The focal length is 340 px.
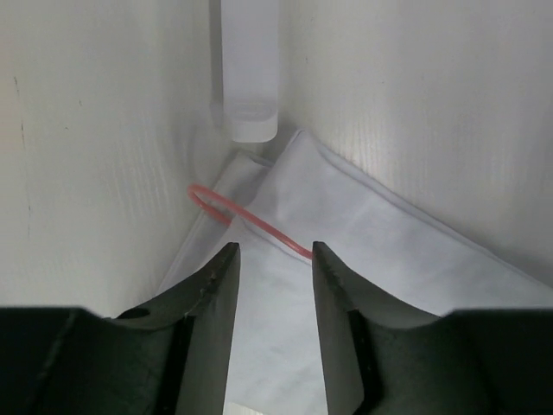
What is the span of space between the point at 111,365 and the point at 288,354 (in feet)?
0.68

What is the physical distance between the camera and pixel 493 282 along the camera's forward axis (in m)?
0.22

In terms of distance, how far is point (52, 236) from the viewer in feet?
0.67

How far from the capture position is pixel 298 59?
0.19 metres

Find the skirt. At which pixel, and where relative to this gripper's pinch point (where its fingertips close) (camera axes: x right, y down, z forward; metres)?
[390,250], offset (0.075, 0.011, 0.065)

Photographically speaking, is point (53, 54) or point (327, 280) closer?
point (327, 280)

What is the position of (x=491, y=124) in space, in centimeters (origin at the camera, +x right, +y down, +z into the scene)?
(13.9, -5.2, 21.4)

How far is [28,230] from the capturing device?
20.3 cm

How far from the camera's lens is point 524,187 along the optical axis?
0.23m

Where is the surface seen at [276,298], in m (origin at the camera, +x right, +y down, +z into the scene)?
(0.000, 0.060, 0.218)

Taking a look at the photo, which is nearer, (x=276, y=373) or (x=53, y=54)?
(x=53, y=54)

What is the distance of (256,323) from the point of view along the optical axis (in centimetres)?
22.0

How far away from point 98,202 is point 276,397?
17.7 cm

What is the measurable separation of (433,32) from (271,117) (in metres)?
0.11

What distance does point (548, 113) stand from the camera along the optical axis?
216 millimetres

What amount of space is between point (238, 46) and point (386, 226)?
5.51 inches

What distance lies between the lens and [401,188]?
0.719 feet

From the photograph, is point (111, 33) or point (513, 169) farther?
point (513, 169)
